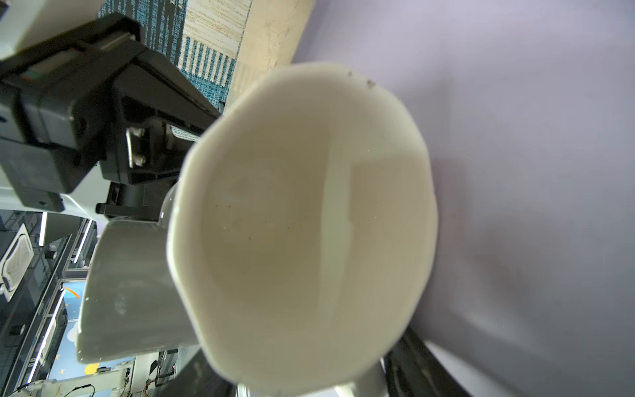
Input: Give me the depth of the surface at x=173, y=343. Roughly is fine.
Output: Approximately 11 centimeters.
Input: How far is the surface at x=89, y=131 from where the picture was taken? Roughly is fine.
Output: Approximately 10 centimeters.
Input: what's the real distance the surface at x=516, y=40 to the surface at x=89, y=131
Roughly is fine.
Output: Approximately 17 centimeters.
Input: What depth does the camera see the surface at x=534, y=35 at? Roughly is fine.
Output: Approximately 7 centimeters.
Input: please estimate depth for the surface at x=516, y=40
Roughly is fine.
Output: Approximately 7 centimeters.
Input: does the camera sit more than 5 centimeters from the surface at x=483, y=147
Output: Yes.
